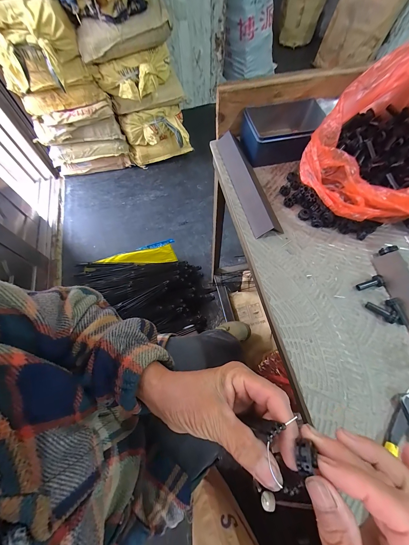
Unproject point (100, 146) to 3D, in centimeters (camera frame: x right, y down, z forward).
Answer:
(-69.0, -83.5, 151.1)

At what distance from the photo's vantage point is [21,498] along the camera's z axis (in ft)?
0.44

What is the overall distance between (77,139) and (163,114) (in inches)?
22.26

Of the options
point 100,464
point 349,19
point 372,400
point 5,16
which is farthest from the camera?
point 349,19

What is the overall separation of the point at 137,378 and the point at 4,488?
0.333 feet

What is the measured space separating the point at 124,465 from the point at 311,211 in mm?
493

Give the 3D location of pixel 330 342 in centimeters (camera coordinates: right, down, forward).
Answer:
(17.5, 9.7, 31.6)

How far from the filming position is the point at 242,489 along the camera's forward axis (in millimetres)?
884

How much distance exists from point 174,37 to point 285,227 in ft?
6.47

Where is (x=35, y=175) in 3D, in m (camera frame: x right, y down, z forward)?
(-1.248, -0.716, 1.687)

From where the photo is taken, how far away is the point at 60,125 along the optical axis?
1.37 metres

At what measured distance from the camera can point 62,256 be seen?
1.41 meters

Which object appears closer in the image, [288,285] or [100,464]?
[100,464]

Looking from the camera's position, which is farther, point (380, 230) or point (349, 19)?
point (349, 19)

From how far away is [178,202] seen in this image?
1.49 meters

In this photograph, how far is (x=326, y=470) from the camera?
0.428 feet

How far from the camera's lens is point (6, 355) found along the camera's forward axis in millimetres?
185

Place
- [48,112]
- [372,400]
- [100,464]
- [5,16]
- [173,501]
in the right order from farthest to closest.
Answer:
[48,112]
[5,16]
[173,501]
[372,400]
[100,464]

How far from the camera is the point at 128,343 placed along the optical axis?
0.25 metres

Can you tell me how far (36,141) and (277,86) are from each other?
1650 mm

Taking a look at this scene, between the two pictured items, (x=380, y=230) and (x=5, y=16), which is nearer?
(x=380, y=230)

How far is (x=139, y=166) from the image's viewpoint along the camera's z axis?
169.3cm

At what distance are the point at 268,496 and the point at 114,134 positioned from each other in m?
1.89
